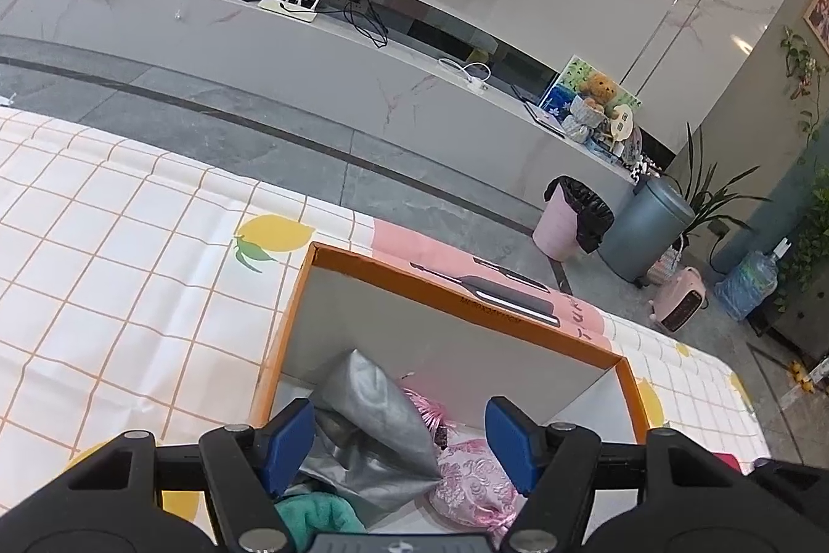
If both were moved onto an empty tray, which would take up less of its surface, the grey bin at column 656, row 215 or the silver-grey cloth at column 371, row 449?
the silver-grey cloth

Would it be wrong to say the grey bin at column 656, row 215 is in the left half of the picture?
yes

